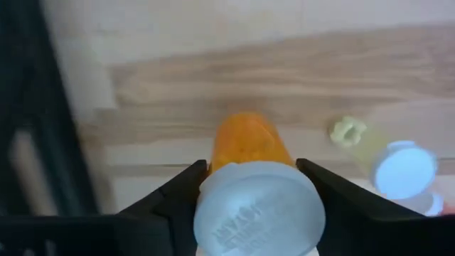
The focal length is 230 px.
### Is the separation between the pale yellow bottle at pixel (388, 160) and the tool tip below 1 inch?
no

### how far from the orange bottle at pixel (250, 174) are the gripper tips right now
1.7 inches in a straight line.

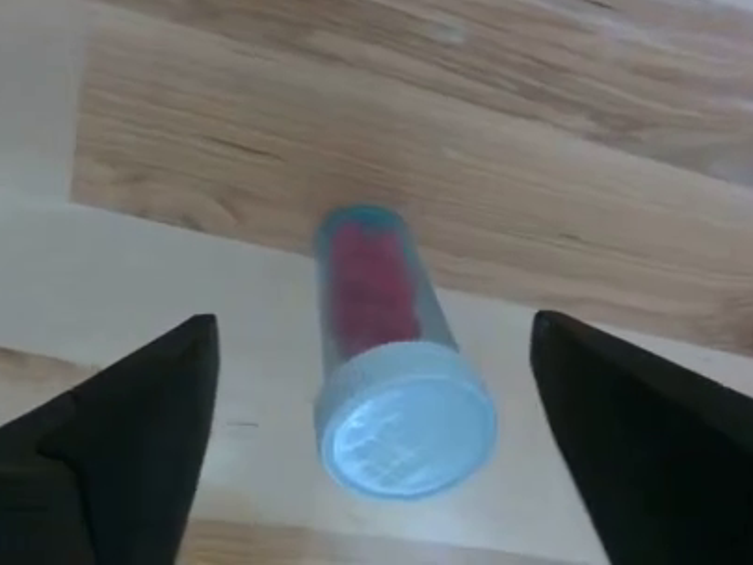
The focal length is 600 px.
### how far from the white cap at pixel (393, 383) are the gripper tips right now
1.2 inches in a straight line.

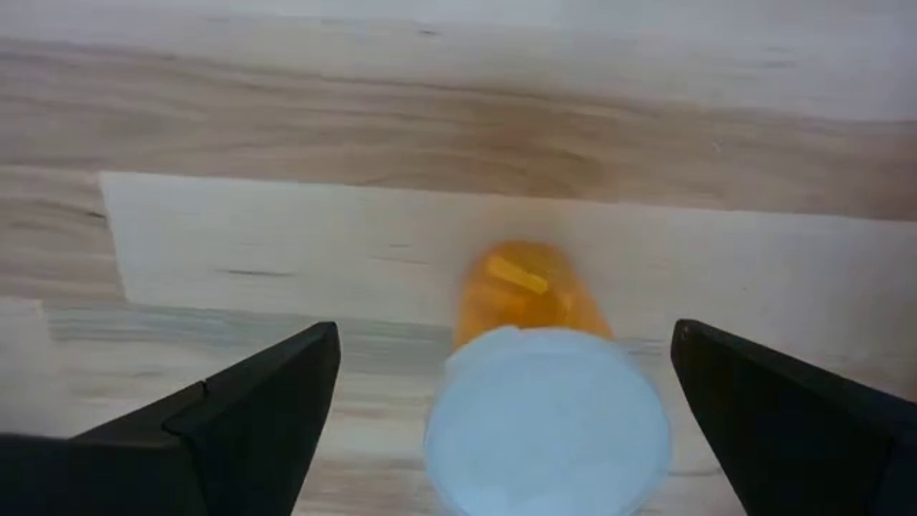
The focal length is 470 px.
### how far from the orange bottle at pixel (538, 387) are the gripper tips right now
1.0 inches in a straight line.

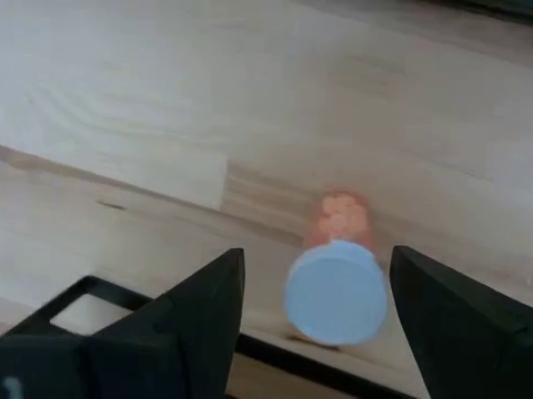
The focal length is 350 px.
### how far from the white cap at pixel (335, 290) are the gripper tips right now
0.6 inches in a straight line.

